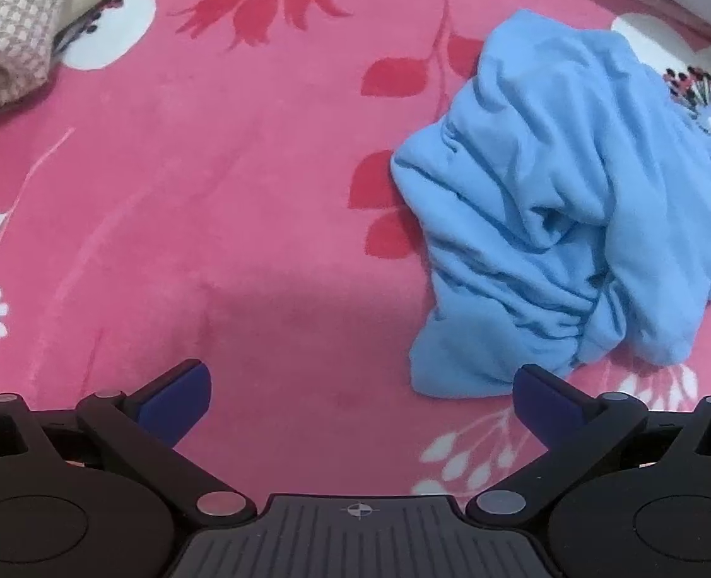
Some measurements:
the shirt at pixel column 568, row 214 or the blanket at pixel column 233, row 170 in front:
shirt
the spot at pixel column 428, row 414 distance to camera (centimeters):
24
distance camera to the spot at pixel column 382, row 4 (centimeters):
32
the spot at pixel column 305, row 173 depth from viewpoint (centimeters):
28
the spot at pixel column 108, row 0 ↔ the blanket at pixel column 233, row 170 distance (centimeters):
24
farther from lens, the spot at pixel column 473, row 11 or the spot at pixel column 193, row 337:
spot at pixel column 473, row 11
distance camera to the spot at pixel column 108, row 0 (centimeters):
32
